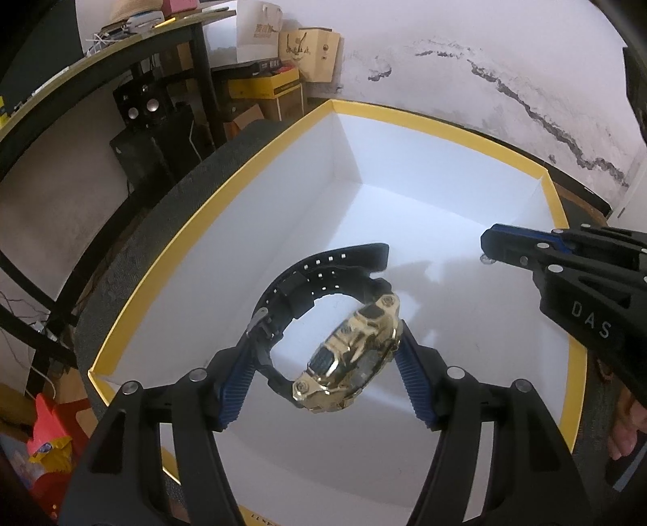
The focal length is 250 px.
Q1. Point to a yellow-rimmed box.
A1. column 445, row 126

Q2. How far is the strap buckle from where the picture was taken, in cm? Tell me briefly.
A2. Around 9.7 centimetres.

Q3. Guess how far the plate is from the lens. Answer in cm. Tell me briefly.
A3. I can't see the plate here.

